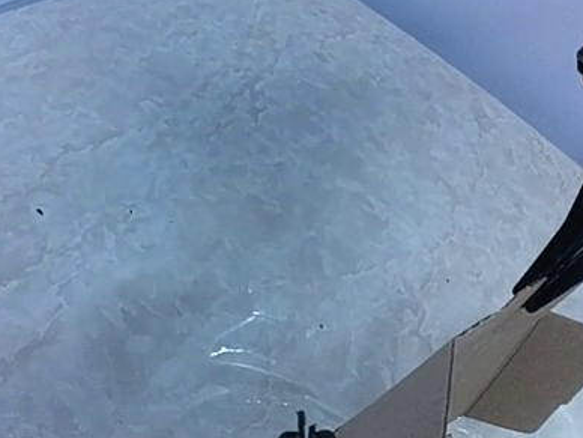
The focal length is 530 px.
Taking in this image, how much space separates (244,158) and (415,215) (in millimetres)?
157

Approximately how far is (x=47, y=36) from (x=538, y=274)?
474mm

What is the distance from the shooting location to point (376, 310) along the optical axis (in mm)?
383

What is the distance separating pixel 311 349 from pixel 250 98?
25.0 cm

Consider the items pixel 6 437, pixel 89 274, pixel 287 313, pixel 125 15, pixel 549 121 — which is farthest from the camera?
pixel 549 121

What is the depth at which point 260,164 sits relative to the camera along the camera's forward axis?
439mm

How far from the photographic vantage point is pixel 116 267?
1.114 feet

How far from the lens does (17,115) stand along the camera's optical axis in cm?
38.9

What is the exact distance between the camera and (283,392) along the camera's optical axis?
0.322 m

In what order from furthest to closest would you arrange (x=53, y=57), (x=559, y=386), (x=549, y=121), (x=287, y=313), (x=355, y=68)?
1. (x=549, y=121)
2. (x=355, y=68)
3. (x=53, y=57)
4. (x=287, y=313)
5. (x=559, y=386)

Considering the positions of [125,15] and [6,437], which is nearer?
[6,437]

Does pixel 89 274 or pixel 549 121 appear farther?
pixel 549 121

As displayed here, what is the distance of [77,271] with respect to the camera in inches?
12.89

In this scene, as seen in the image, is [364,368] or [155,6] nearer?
[364,368]

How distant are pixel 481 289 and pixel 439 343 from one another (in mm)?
76

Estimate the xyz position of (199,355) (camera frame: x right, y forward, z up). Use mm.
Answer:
(-57, 320, -85)

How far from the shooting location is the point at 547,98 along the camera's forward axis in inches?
26.29

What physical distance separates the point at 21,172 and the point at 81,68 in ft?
0.441

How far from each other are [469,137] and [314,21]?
0.235m

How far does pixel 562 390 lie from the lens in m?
0.286

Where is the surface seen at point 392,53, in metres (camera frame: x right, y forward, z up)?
(0.127, 0.633, 0.205)

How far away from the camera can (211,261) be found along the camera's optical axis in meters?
0.367

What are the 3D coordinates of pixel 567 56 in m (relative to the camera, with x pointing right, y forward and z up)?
(0.369, 0.620, 0.213)
